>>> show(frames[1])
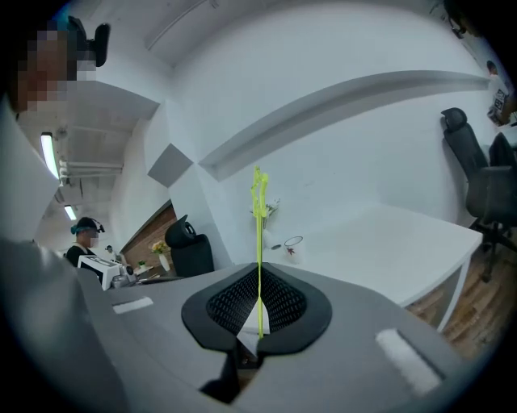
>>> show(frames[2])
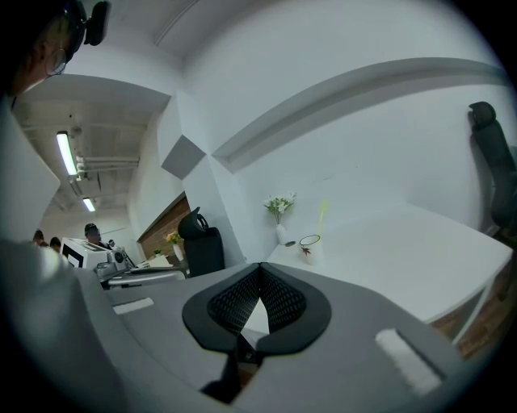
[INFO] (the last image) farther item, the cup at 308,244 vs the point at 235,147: The point at 235,147.
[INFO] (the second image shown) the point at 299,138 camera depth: 25.3 inches.
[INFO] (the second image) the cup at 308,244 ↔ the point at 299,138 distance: 23.1 inches.
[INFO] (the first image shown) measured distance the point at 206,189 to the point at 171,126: 20.7 inches.
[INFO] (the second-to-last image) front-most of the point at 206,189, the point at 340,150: The point at 340,150.
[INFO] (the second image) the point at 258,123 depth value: 24.8 inches.
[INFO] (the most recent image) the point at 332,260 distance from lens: 15.1 inches.
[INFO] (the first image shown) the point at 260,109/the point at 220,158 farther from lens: The point at 220,158.
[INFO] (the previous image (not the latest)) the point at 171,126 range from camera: 25.8 inches.
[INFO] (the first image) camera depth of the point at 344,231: 20.8 inches.
